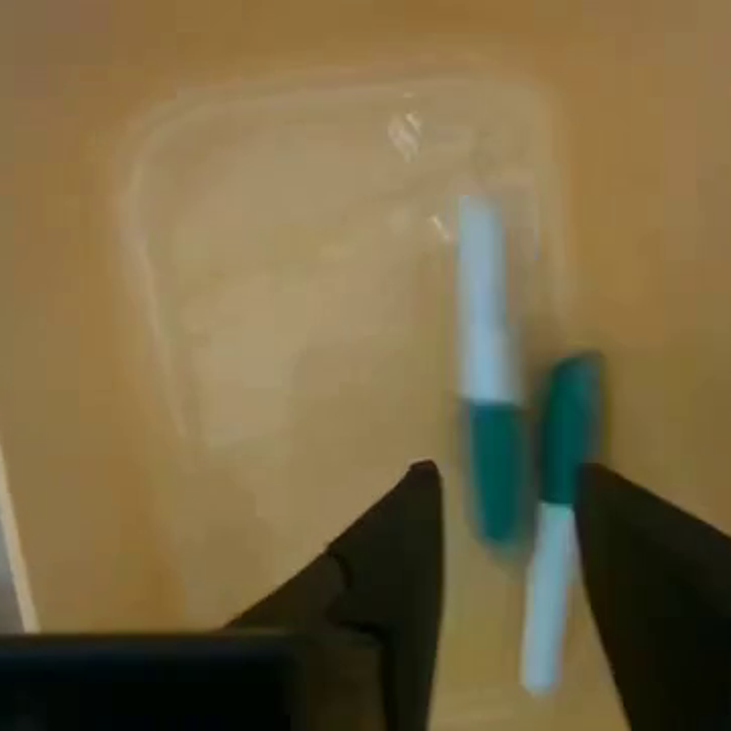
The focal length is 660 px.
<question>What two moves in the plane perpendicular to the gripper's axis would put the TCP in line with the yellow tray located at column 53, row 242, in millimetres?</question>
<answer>90 mm left and 35 mm up</answer>
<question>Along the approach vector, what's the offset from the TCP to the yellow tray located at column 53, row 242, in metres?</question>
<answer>0.039 m</answer>
